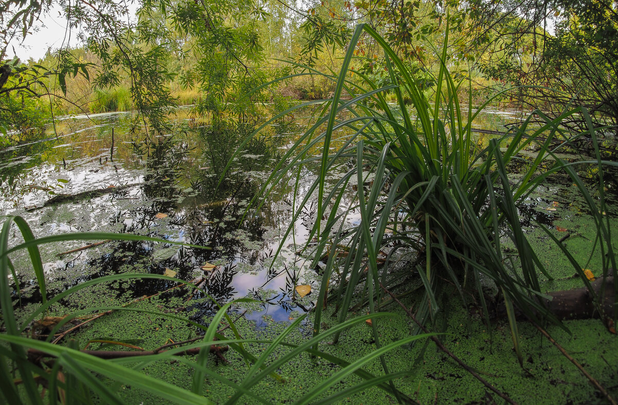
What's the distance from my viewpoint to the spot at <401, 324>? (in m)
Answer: 1.94
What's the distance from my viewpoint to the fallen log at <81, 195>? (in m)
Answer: 3.71
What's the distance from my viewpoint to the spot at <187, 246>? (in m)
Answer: 2.78
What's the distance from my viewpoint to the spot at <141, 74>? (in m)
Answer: 4.83
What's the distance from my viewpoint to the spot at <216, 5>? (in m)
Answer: 5.03
